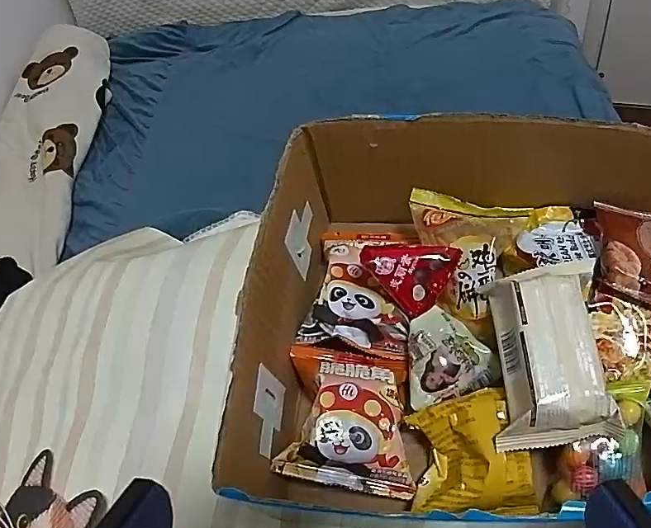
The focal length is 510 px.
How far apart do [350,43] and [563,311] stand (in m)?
1.16

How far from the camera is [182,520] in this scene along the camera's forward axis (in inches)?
11.61

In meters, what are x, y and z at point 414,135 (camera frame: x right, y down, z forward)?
(0.060, -0.091, 0.347)

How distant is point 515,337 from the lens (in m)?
0.30

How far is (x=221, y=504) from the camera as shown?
0.30 meters

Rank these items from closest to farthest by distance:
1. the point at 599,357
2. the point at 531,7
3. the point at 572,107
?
the point at 599,357, the point at 572,107, the point at 531,7

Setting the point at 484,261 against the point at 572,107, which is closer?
the point at 484,261

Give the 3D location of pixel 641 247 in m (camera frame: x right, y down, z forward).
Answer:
(0.220, -0.018, 0.310)

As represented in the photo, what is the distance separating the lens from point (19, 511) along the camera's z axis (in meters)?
0.30

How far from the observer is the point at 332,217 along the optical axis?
41.7 cm

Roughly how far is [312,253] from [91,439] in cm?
21.7

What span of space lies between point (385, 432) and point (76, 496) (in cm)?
22.7

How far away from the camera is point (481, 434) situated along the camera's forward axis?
11.05 inches

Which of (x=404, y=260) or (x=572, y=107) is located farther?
(x=572, y=107)

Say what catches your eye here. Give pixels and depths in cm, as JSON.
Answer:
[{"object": "blue sheet", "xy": [337, 79], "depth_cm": 116.9}, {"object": "bear-print pillow", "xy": [23, 170], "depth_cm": 102.0}, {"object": "striped quilt", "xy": [106, 366], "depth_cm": 36.9}, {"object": "white wafer pack", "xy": [549, 351], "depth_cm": 27.9}]

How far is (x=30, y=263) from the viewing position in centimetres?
88.9

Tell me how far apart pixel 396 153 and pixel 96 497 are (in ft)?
1.07

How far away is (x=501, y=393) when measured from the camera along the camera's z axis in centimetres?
29.5
